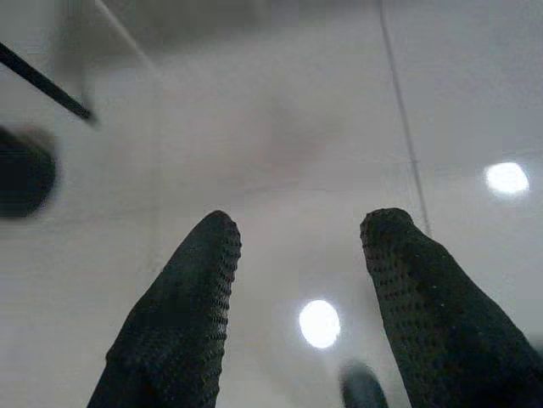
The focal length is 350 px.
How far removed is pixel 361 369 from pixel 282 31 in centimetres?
72.6

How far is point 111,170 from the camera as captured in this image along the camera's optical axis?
787 mm

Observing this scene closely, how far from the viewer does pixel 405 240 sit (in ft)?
0.252

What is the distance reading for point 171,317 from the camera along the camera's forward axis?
2.37 inches

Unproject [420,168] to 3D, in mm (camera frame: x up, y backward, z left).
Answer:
(64, -624, -262)

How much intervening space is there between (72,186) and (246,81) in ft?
1.554

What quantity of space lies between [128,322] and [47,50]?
3.705ft

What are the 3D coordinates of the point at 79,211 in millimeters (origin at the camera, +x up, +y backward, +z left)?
(-16, -785, 448)

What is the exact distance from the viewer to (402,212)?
0.138m

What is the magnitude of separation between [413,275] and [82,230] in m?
0.842

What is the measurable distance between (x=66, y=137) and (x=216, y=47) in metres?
0.426

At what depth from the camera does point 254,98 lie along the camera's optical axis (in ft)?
2.492

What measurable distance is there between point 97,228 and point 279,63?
1.806 ft

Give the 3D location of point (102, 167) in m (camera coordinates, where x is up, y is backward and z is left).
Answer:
(0.084, -0.793, 0.400)

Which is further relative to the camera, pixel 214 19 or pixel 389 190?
pixel 214 19

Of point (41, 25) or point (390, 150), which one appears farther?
point (41, 25)

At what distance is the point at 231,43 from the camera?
2.641 ft

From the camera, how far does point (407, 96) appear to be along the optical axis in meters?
0.694

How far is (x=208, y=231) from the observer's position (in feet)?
0.295

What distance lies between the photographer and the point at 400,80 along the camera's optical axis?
71.8cm
